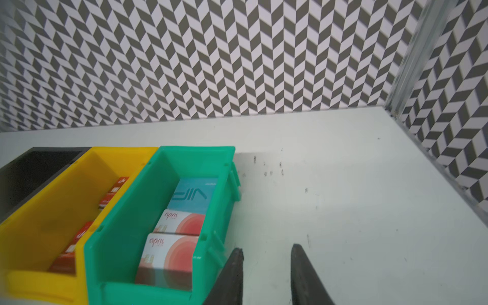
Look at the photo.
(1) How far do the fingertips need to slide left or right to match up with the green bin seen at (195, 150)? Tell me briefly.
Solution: Looks like 8.4 centimetres to the left.
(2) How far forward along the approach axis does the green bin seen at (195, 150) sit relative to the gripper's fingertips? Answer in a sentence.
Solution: I'd say 16.1 centimetres.
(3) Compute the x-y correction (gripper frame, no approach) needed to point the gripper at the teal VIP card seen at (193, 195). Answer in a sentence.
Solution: It's 9.4 centimetres to the left and 7.7 centimetres down.
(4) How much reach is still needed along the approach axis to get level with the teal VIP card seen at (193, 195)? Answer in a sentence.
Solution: It's 14.7 centimetres.
